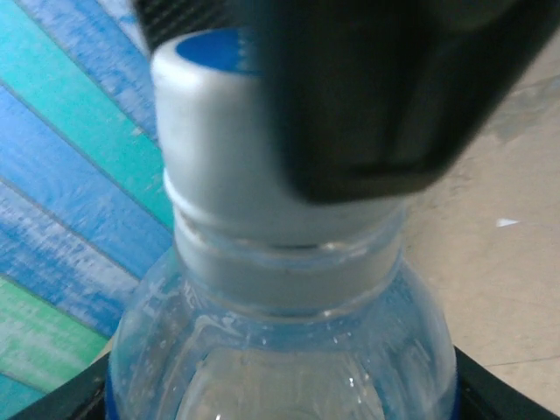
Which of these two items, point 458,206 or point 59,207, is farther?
point 59,207

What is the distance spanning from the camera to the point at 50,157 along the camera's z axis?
48.0 cm

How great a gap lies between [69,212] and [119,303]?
16.0cm

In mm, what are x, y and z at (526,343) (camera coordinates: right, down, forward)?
(154, 84, 213)

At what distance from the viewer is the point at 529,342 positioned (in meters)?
0.212

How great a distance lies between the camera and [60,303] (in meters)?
0.486

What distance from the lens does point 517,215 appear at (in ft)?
0.903

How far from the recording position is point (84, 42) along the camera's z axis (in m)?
0.508

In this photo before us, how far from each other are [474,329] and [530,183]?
142mm

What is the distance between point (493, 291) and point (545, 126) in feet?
0.608

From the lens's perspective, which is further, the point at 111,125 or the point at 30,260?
the point at 111,125

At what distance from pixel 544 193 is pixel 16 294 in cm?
61.1

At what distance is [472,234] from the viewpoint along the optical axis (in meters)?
0.287

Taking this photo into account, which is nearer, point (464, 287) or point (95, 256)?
point (464, 287)

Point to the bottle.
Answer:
(280, 350)

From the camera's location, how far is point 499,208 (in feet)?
0.950

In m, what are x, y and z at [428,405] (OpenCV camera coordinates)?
(0.019, 0.026, 0.045)

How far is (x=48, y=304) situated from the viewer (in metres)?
0.477
